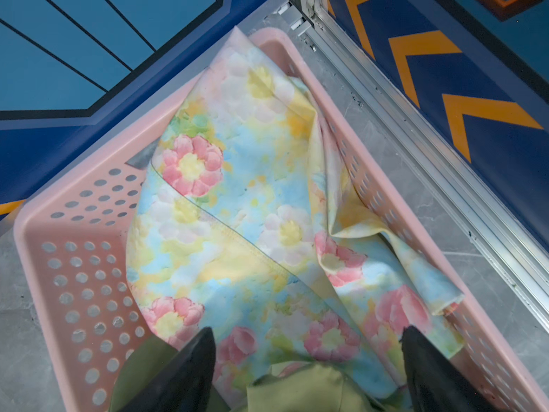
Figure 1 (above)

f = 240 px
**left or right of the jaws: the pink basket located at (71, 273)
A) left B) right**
A)

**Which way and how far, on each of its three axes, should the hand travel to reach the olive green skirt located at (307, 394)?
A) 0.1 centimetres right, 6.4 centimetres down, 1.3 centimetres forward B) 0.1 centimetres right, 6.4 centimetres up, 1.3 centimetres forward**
A)

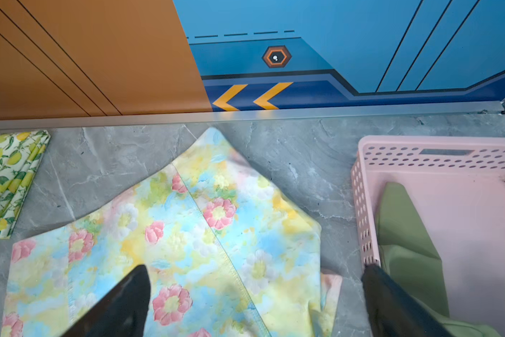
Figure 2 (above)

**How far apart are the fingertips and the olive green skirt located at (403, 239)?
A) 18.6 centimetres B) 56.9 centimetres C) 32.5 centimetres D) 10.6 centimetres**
C)

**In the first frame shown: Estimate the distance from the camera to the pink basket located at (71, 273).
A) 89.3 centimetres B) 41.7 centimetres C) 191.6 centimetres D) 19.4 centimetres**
D)

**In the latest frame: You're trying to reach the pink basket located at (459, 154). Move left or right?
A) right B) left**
A)

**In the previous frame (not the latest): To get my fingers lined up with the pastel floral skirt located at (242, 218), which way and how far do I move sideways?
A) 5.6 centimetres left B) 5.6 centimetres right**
A)

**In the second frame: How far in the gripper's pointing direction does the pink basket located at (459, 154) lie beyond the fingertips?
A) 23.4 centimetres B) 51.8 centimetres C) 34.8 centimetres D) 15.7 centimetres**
A)

